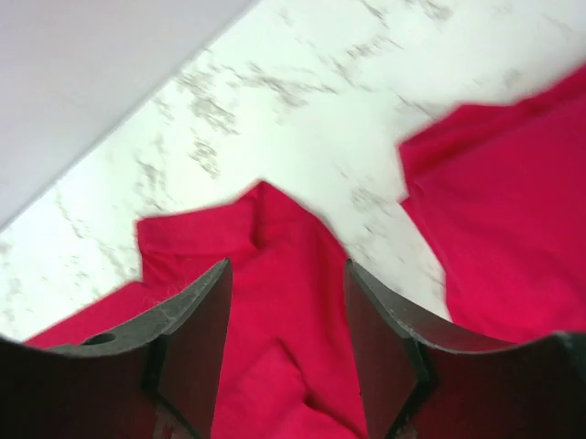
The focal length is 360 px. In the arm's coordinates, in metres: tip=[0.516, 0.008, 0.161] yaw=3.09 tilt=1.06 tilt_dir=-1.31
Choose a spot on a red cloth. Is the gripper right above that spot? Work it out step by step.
Red cloth: at (287, 379)
Where the gripper would land: (377, 265)
Offset right in the picture ≈ -0.075 m
Offset up in the picture ≈ -0.094 m
Picture right, in the arm's axes = (cos(yaw), sin(yaw)) = (cos(3.09), sin(3.09)) = (-0.999, 0.052)
Picture up, in the arm's axes = (-sin(yaw), cos(yaw)) = (-0.052, -0.999)
Move = offset right × picture right + offset up × picture up = -0.075 × (-0.999, 0.052) + (-0.094) × (-0.052, -0.999) = (0.080, 0.090) m
Goal = tip + move = (0.516, 0.008) + (0.080, 0.090) = (0.596, 0.098) m
Length of the move = √(0.080² + 0.090²) = 0.120 m
Lined up (within 0.02 m)? 0.120 ≥ 0.02, so no
